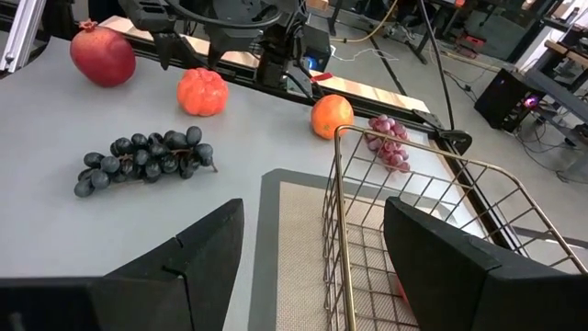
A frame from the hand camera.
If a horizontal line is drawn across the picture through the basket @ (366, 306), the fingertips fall above it.
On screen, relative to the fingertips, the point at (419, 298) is lower.
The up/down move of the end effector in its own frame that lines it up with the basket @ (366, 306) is 18.7 cm down.
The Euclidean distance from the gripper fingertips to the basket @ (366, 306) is 24.0 cm.
